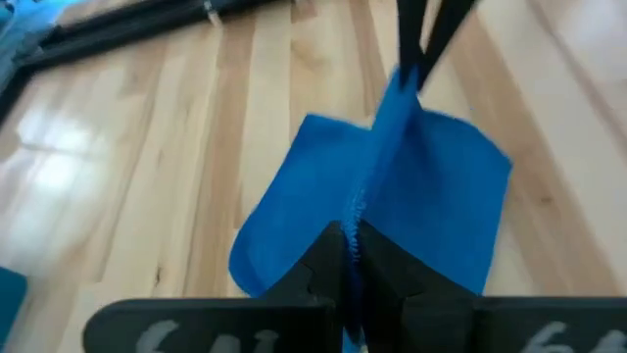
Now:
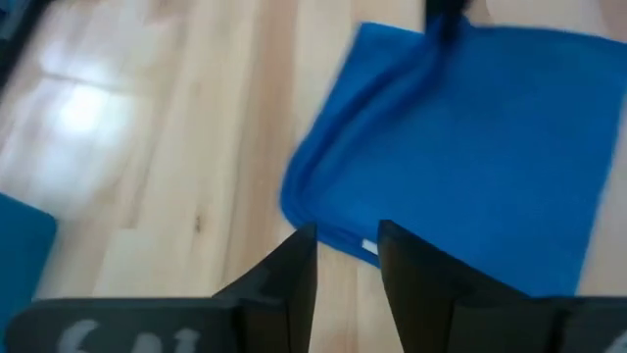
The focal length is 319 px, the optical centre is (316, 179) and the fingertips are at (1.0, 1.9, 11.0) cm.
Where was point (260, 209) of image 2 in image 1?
[211, 267]
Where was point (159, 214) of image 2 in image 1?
[123, 269]
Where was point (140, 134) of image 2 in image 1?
[108, 199]
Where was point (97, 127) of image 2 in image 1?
[70, 192]
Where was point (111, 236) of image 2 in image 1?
[79, 289]
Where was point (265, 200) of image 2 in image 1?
[215, 261]
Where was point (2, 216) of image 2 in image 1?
out of view
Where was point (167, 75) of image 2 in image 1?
[134, 146]
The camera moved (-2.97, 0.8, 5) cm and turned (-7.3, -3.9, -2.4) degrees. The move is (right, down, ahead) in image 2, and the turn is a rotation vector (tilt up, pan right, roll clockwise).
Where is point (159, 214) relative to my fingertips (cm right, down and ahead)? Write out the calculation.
Match in image 1: (123, 269)
Lens distortion: small
With the camera's turn undone = (123, 269) rotated by (7.3, 3.9, 2.4) degrees = (153, 217)
Shift in x = 153 - 159 = -6 px, too small to triangulate
Depth ≈ 21.2 cm
Right of the camera = (x - centre x) · depth / focal length = (159 - 316) · 21.2 / 319 = -10.4 cm
Down from the camera = (y - centre y) · depth / focal length = (214 - 179) · 21.2 / 319 = 2.3 cm
From the fingertips = (right, down, depth) - fingertips = (-10.4, 2.3, 21.2) - (1.0, 1.9, 11.0) = (-11.4, 0.4, 10.2) cm
Is that point where the fingertips would close? no
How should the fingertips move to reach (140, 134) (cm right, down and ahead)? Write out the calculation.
Match in image 1: (108, 199)
Lens distortion: small, but the parallax is too slight for a reliable depth
Depth ≈ 25.0 cm
Right of the camera = (x - centre x) · depth / focal length = (140 - 316) · 25.0 / 319 = -13.8 cm
Down from the camera = (y - centre y) · depth / focal length = (134 - 179) · 25.0 / 319 = -3.5 cm
From the fingertips = (right, down, depth) - fingertips = (-13.8, -3.5, 25.0) - (1.0, 1.9, 11.0) = (-14.8, -5.4, 14.0) cm
Is that point where the fingertips would close? no
